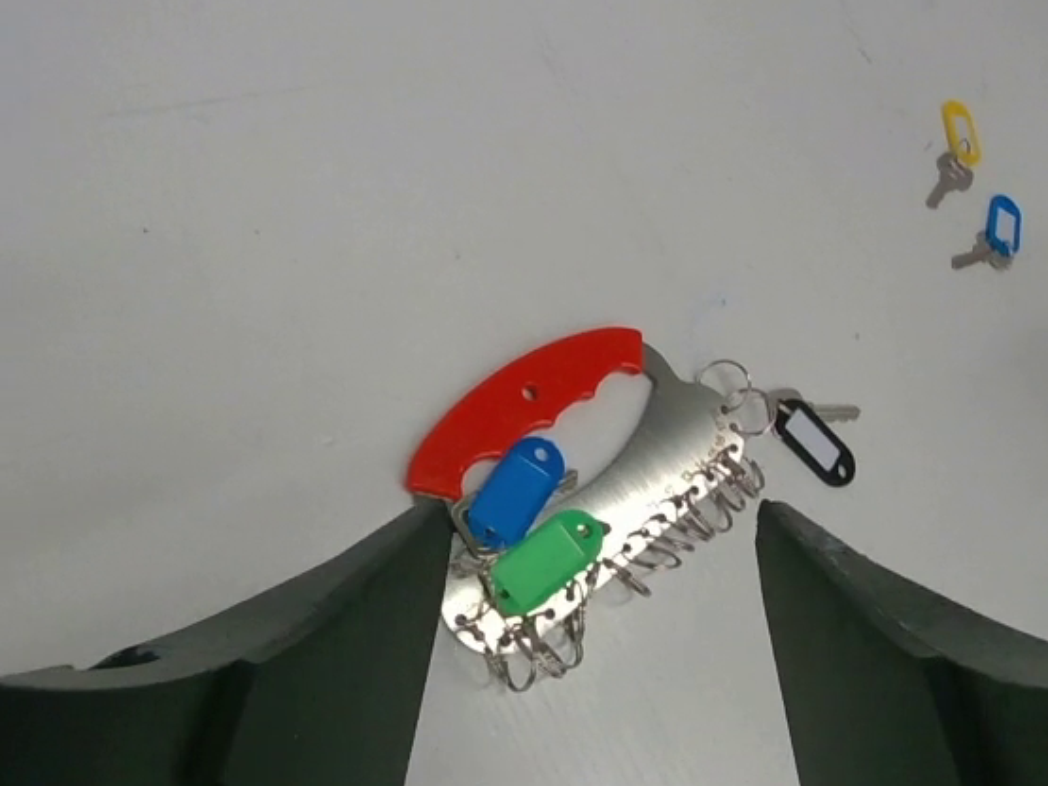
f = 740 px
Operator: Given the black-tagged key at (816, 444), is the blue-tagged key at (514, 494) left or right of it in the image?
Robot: left
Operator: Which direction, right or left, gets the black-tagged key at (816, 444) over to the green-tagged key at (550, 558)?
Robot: left
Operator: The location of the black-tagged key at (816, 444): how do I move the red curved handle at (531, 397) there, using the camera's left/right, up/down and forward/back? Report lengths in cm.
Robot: 12.5 to the right, 1.9 down and 4.6 forward
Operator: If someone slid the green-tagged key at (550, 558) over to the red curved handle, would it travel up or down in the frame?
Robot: up
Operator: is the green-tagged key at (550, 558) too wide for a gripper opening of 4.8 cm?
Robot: No.
